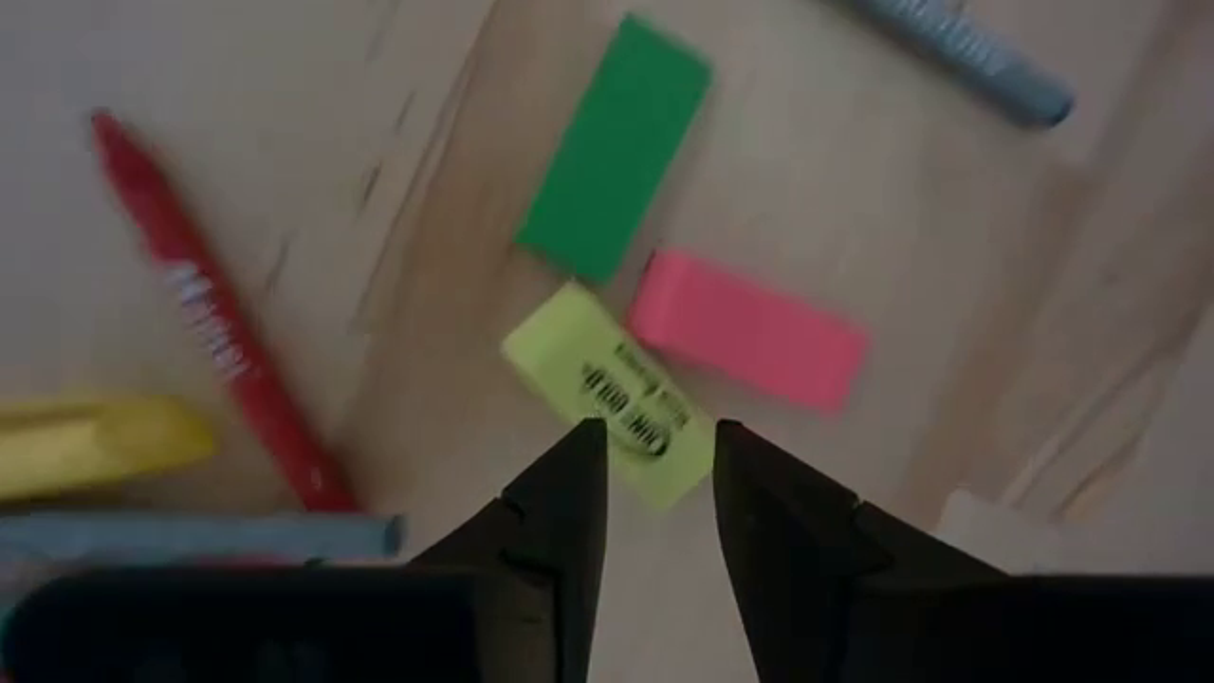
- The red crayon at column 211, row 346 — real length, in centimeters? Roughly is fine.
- about 8 centimeters
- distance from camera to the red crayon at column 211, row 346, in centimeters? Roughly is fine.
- about 11 centimeters
